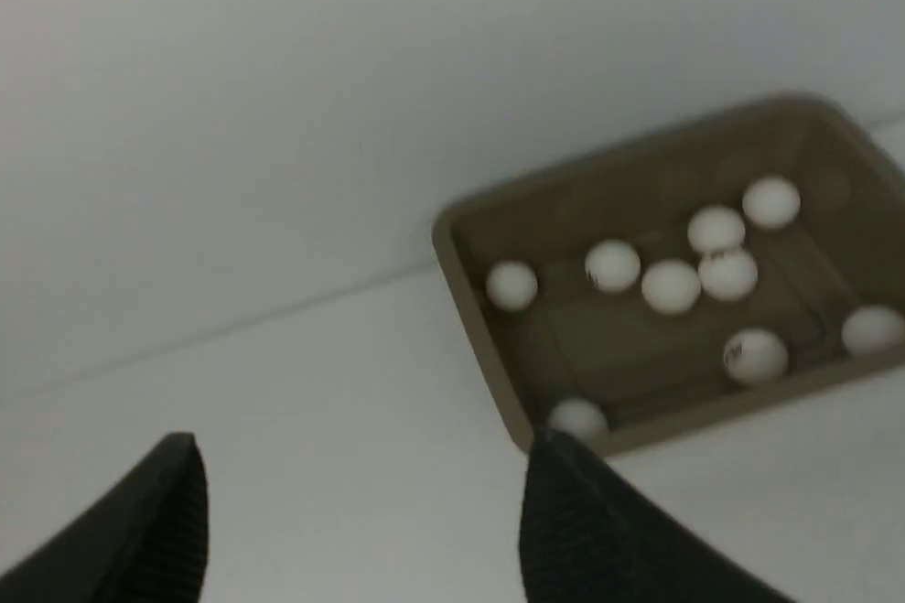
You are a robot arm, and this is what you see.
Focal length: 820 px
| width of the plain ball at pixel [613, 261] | 1.5 inches. |
